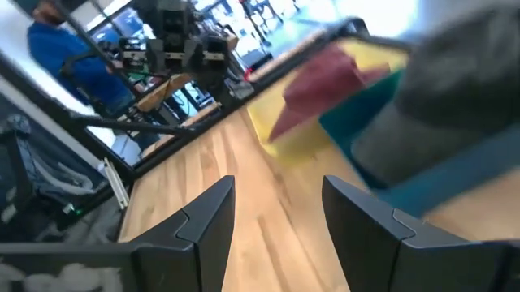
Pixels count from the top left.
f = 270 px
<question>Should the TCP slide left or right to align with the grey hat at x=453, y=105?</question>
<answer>For the grey hat at x=453, y=105, it's right.</answer>
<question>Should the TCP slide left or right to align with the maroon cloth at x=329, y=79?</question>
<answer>For the maroon cloth at x=329, y=79, it's right.</answer>
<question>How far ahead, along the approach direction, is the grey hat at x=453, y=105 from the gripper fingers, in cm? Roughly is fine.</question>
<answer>The grey hat at x=453, y=105 is 17 centimeters ahead.</answer>
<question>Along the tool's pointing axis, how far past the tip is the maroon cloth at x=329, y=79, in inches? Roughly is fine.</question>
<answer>Approx. 13 inches.</answer>
